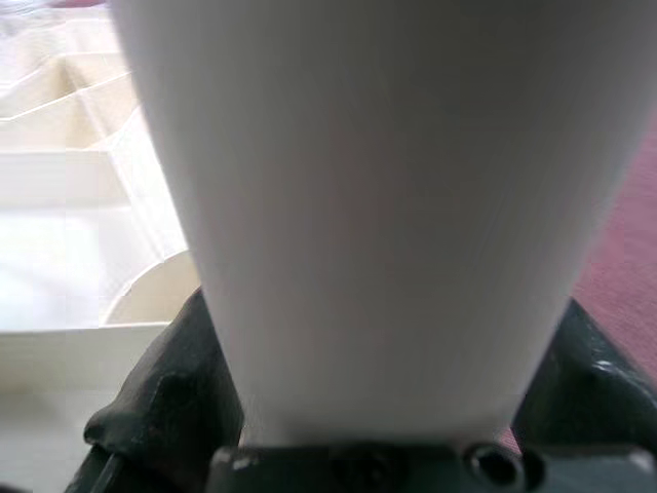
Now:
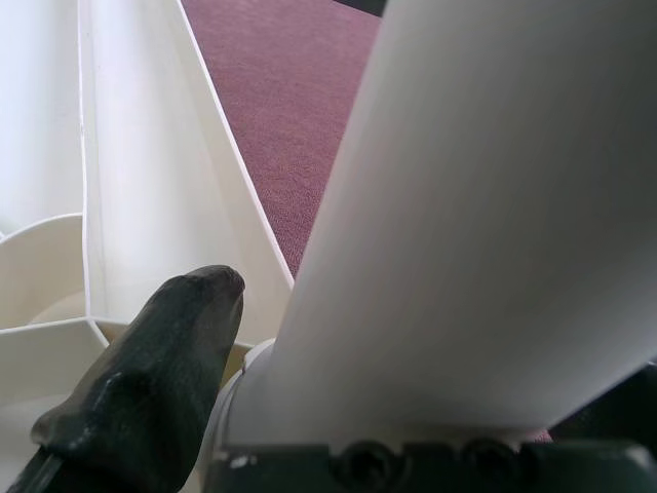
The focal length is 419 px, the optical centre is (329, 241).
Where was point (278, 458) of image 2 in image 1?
on the gripper
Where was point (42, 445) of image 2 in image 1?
on the gripper
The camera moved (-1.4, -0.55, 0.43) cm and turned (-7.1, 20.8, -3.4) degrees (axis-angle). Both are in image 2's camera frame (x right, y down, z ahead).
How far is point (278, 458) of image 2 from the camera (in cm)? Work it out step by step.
Match in image 1: it moves with the camera, so can't triangulate
Estimated depth ≈ 5.0 cm
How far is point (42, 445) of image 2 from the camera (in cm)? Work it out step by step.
Match in image 1: it moves with the camera, so can't triangulate
Estimated depth ≈ 5.6 cm
